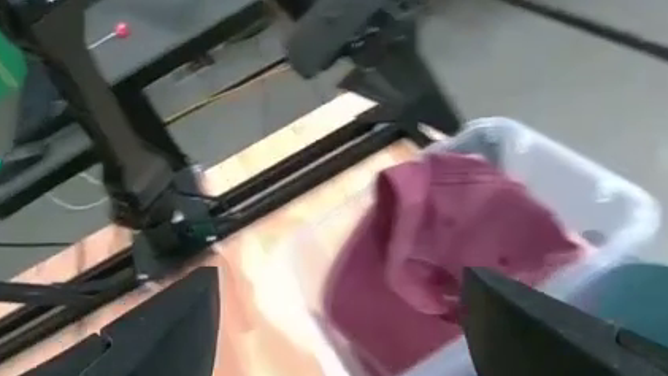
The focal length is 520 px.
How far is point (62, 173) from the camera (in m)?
1.022
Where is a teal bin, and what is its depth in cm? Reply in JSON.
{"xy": [662, 302], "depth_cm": 35.7}
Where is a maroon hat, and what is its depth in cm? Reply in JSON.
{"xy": [454, 219], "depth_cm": 46.6}
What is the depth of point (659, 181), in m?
1.558
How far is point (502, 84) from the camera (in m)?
2.184
